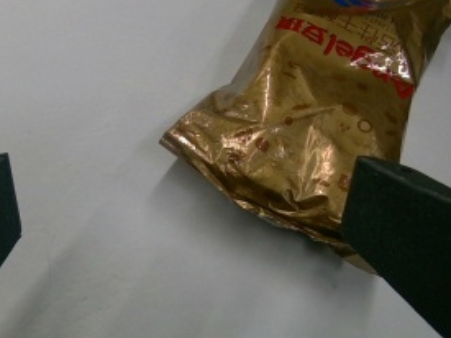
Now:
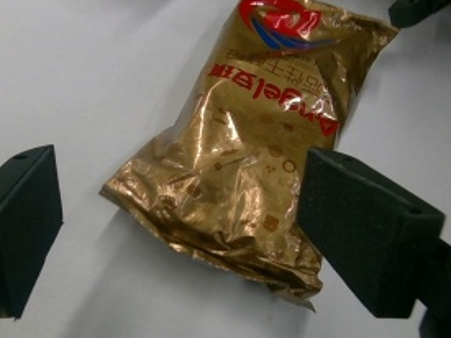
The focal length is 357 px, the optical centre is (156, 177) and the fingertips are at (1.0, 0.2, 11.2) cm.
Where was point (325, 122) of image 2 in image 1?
[400, 84]
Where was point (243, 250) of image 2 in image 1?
[314, 210]
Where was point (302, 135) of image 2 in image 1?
[377, 95]
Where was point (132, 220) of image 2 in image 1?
[194, 171]
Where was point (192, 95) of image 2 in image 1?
[257, 48]
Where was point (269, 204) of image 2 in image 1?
[344, 163]
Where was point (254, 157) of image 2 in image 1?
[327, 113]
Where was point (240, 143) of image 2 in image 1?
[312, 98]
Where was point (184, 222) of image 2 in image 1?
[250, 177]
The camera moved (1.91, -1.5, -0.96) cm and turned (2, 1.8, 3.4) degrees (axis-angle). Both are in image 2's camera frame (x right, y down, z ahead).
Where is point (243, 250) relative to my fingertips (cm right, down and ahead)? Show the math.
Match in image 1: (314, 210)
Lens distortion: small
With the camera's turn undone = (314, 210) rotated by (-2, -1.8, -3.4) degrees = (303, 213)
Disparity in x = 303 - 243 = 60 px
Pixels from centre = 303 - 156 = 147 px
Depth = (focal length * move right - pixels from centre * move ahead) / disparity = (357 * 1.91 - 147 * (-0.96)) / 60 = (681.87 - (-141.12)) / 60 = 822.99 / 60 = 13.7 cm
Right of the camera = (x - centre x) * depth / focal length = (243 - 156) * 13.7 / 357 = 3.3 cm
Down from the camera = (y - centre y) * depth / focal length = (250 - 177) * 13.7 / 357 = 2.8 cm
Offset = (right, down, depth) - fingertips = (3.3, 2.8, 13.7) - (1.0, 0.2, 11.2) = (2.3, 2.6, 2.5) cm
Would closing now pinch that exact spot? no
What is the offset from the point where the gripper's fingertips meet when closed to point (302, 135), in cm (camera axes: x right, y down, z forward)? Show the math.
Match in image 1: (377, 95)
Lens distortion: small
With the camera's turn undone = (377, 95) rotated by (-2, -1.8, -3.4) degrees = (355, 97)
Disparity in x = 355 - 302 = 53 px
Pixels from centre = 355 - 156 = 199 px
Depth = (focal length * move right - pixels from centre * move ahead) / disparity = (357 * 1.91 - 199 * (-0.96)) / 53 = (681.87 - (-191.04)) / 53 = 872.91 / 53 = 16.5 cm
Right of the camera = (x - centre x) * depth / focal length = (302 - 156) * 16.5 / 357 = 6.7 cm
Down from the camera = (y - centre y) * depth / focal length = (135 - 177) * 16.5 / 357 = -1.9 cm
Offset = (right, down, depth) - fingertips = (6.7, -1.9, 16.5) - (1.0, 0.2, 11.2) = (5.7, -2.1, 5.3) cm
Would closing now pinch that exact spot? no
